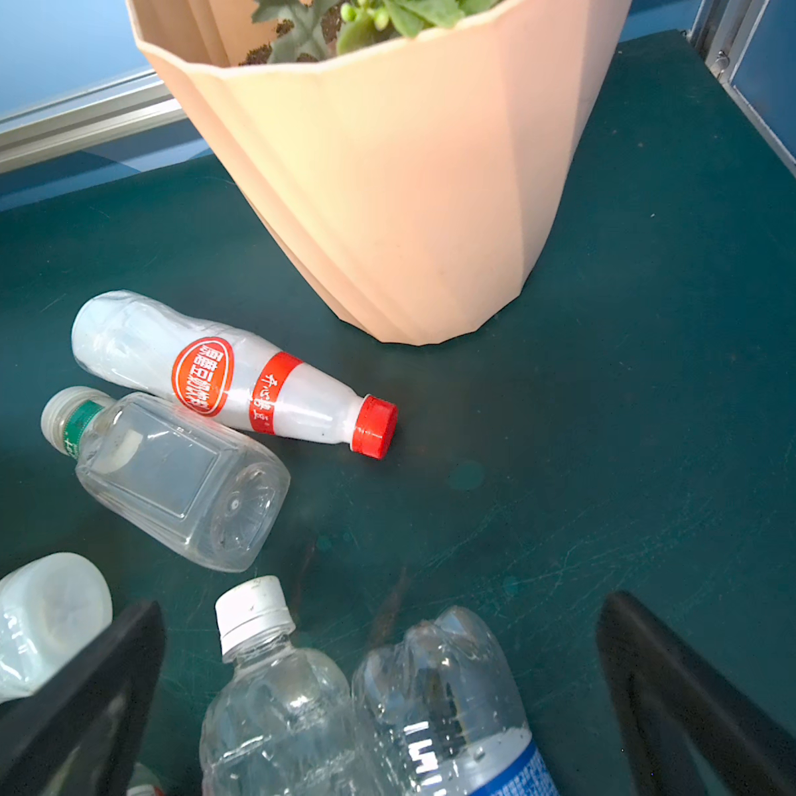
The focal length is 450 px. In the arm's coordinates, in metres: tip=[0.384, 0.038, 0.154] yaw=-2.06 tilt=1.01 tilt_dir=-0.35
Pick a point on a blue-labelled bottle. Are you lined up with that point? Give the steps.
Blue-labelled bottle: at (444, 717)
Spot straight below the gripper: (413, 631)
Offset right in the picture ~ 0.009 m
Offset up in the picture ~ -0.025 m
Picture right, in the arm's axes = (cos(yaw), sin(yaw)) = (cos(-2.06), sin(-2.06)) = (-0.470, -0.883)
Picture up, in the arm's axes = (-sin(yaw), cos(yaw)) = (0.883, -0.470)
Move = offset right * picture right + offset up * picture up = 0.009 * (-0.470, -0.883) + (-0.025) * (0.883, -0.470) = (-0.026, 0.004) m
Goal = tip + move = (0.384, 0.038) + (-0.026, 0.004) = (0.358, 0.042) m
Distance to move = sqrt((-0.026)**2 + 0.004**2) = 0.026 m
Lined up (within 0.02 m)? 0.026 >= 0.02, so no
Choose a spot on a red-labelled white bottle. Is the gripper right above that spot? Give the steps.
Red-labelled white bottle: at (210, 371)
Spot straight below the gripper: (413, 631)
Offset right in the picture ~ -0.105 m
Offset up in the picture ~ 0.119 m
Picture right, in the arm's axes = (cos(yaw), sin(yaw)) = (cos(-2.06), sin(-2.06)) = (-0.470, -0.883)
Picture up, in the arm's axes = (-sin(yaw), cos(yaw)) = (0.883, -0.470)
Move = offset right * picture right + offset up * picture up = -0.105 * (-0.470, -0.883) + 0.119 * (0.883, -0.470) = (0.154, 0.037) m
Goal = tip + move = (0.384, 0.038) + (0.154, 0.037) = (0.538, 0.075) m
Distance to move = sqrt(0.154**2 + 0.037**2) = 0.158 m
Lined up (within 0.02 m)? 0.158 >= 0.02, so no
